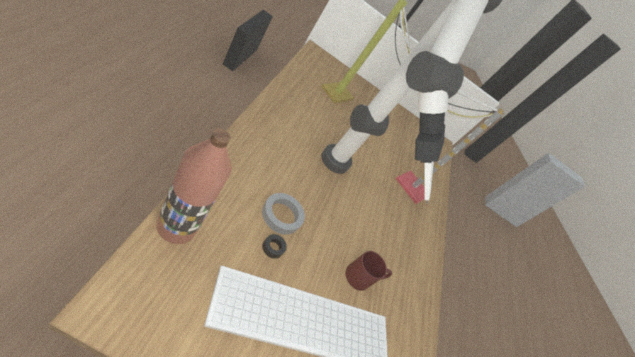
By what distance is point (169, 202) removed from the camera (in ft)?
2.436

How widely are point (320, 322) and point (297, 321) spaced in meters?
0.059

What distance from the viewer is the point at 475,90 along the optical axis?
157.2 centimetres

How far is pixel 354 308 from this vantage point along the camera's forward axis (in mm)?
937

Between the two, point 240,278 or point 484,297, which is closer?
point 240,278

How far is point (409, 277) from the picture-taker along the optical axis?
1112 millimetres

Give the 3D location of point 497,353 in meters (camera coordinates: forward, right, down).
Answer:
(2.037, 0.955, 0.925)

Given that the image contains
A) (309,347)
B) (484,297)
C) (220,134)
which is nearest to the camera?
(220,134)

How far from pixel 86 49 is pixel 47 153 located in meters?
0.665

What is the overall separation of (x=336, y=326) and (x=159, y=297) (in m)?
0.392

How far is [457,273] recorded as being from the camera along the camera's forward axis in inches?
88.84

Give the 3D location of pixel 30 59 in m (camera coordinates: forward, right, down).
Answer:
(1.676, -1.251, -0.517)

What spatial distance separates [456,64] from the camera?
76.8cm

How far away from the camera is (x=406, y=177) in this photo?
1.373 m

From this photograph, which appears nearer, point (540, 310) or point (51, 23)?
point (51, 23)

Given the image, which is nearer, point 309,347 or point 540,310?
point 309,347

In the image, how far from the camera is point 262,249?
36.30 inches

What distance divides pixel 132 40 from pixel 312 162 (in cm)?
146.7

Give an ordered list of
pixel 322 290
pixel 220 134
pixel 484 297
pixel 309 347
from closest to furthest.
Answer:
pixel 220 134, pixel 309 347, pixel 322 290, pixel 484 297

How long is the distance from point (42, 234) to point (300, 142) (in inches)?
36.68

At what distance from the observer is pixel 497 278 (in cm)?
241.9

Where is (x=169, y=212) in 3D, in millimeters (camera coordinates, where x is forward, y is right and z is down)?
(757, -292, 68)

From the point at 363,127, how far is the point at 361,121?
1.9 cm
